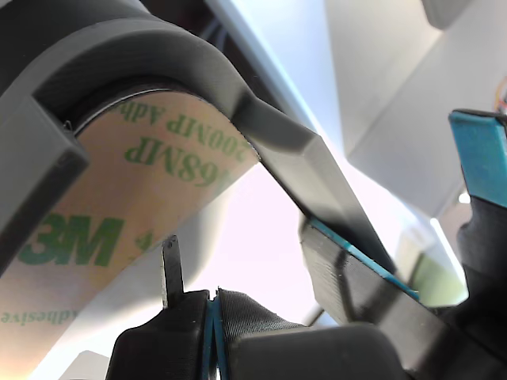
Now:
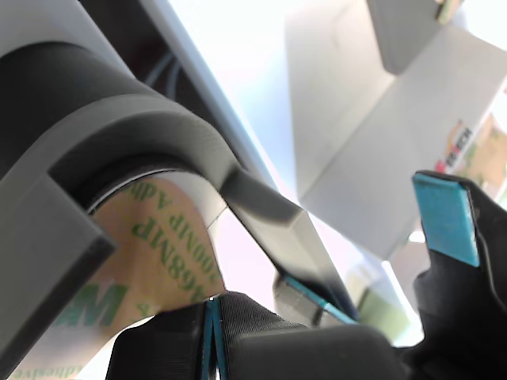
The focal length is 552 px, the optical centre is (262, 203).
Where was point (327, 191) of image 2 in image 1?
[374, 148]
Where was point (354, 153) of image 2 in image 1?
[401, 109]
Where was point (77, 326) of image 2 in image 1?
[68, 264]
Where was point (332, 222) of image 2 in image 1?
[379, 178]
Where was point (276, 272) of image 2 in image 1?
[301, 215]
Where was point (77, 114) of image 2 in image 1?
[68, 37]
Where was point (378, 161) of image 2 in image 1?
[425, 117]
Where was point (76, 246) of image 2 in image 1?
[46, 161]
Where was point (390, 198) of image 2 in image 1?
[438, 154]
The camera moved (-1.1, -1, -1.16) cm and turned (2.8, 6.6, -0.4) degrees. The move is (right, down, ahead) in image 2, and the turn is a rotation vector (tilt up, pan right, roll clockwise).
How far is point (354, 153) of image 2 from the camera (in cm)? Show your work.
Same point in image 1: (401, 109)
Lens distortion: too large to triangulate
Estimated depth: about 36.4 cm
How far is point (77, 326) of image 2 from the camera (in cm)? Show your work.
Same point in image 1: (68, 264)
Lens distortion: too large to triangulate
Estimated depth: about 11.2 cm
